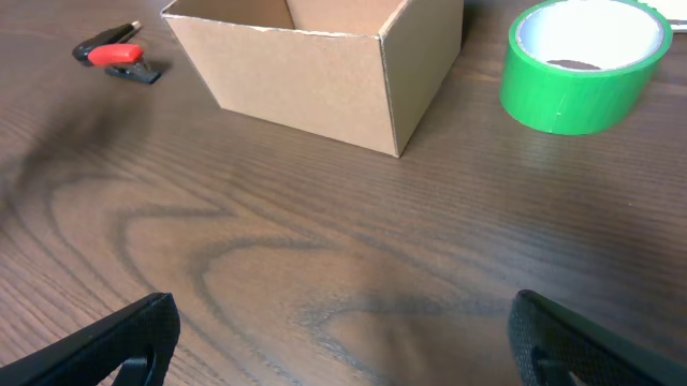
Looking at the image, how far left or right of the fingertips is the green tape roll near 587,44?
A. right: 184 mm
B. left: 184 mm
A. right: 184 mm
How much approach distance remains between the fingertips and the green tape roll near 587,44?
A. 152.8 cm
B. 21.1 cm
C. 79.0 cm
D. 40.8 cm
B. 21.1 cm
